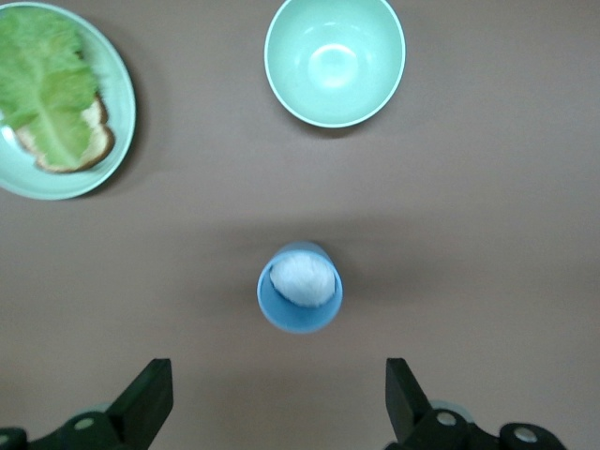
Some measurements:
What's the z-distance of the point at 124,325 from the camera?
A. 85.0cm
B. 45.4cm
B
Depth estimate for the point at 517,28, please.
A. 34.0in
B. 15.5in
B
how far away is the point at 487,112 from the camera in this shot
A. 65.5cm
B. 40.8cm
B
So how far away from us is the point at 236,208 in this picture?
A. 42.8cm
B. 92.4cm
A
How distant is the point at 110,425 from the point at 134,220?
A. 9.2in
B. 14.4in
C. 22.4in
B
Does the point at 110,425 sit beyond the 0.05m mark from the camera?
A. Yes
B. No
A
